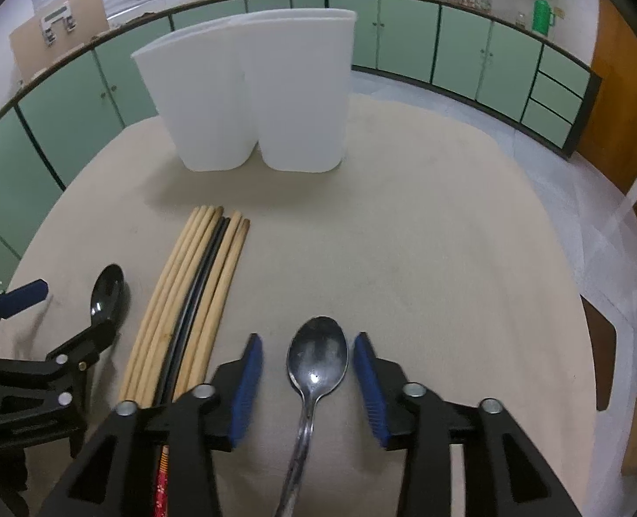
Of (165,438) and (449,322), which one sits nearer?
(165,438)

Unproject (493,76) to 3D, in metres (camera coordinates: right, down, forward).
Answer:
(1.183, -1.232, 1.198)

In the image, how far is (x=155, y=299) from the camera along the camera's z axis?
138 mm

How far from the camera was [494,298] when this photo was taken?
0.443 feet

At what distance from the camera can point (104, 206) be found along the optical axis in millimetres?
197

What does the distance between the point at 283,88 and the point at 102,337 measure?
17.7 cm

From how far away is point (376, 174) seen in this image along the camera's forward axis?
7.74 inches

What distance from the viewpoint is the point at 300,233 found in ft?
0.54

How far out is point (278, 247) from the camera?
0.16 meters

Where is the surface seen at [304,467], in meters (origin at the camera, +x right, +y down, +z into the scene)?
(-0.005, 0.090, 0.090)

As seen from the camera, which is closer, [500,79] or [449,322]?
[449,322]

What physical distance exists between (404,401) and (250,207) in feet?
0.50

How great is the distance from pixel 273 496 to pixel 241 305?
9.9 cm

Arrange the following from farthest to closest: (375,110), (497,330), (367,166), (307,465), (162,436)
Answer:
(375,110)
(367,166)
(497,330)
(307,465)
(162,436)

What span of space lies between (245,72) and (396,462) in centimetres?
21.9

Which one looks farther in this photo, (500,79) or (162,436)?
(500,79)

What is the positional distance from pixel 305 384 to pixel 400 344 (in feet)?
0.16

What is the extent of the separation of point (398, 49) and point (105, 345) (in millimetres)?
2256

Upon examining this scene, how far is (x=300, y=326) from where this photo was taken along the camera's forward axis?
5.12 inches

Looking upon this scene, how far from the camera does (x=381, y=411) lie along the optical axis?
0.238 ft

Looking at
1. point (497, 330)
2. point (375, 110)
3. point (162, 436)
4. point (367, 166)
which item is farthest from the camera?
point (375, 110)

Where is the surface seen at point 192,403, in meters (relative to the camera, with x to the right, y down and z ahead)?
(-0.039, 0.044, 0.067)

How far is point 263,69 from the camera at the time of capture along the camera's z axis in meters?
0.12
